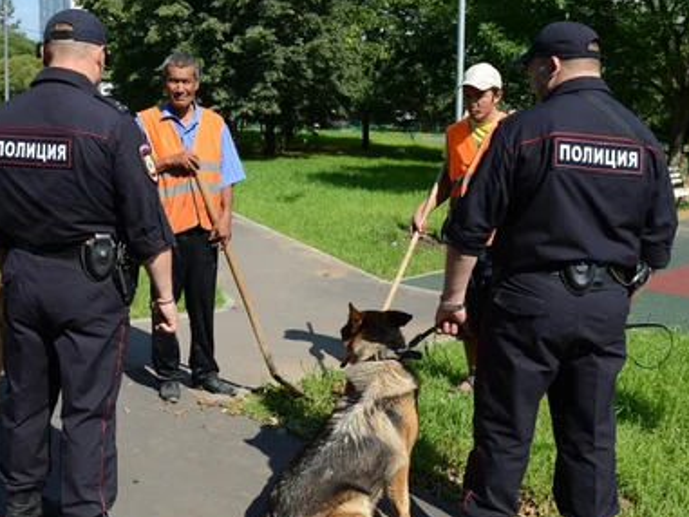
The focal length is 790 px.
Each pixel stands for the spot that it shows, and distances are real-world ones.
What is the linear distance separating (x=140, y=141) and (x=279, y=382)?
2391 mm

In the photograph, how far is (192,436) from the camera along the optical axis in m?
4.65

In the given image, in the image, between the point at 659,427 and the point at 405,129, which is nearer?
the point at 659,427

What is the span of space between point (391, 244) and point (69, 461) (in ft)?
26.0

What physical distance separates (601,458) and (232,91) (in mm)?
22530

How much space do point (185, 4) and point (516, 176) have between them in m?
22.5

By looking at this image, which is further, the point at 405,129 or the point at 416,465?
the point at 405,129

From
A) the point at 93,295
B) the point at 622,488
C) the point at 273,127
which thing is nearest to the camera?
the point at 93,295

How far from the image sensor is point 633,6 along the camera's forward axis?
1639cm

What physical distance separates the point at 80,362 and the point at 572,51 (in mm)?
2289

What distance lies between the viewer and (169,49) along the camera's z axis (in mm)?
24849

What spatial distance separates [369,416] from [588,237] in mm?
1224

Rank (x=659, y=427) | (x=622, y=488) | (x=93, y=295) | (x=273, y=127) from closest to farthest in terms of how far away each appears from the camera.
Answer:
(x=93, y=295) → (x=622, y=488) → (x=659, y=427) → (x=273, y=127)

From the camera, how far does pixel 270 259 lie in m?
9.77

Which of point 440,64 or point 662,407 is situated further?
point 440,64

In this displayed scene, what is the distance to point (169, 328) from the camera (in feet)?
11.7

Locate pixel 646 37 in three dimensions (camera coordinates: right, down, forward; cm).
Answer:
(650, -477, 1686)

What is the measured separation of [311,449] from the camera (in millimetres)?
3408

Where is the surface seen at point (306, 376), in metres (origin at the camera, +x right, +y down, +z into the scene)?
(-0.26, 0.82, 5.54)

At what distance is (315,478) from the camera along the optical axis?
10.7 feet

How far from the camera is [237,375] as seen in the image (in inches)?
223

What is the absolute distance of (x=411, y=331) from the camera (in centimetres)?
679

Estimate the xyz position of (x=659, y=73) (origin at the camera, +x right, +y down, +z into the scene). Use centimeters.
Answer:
(761, -448, 1896)
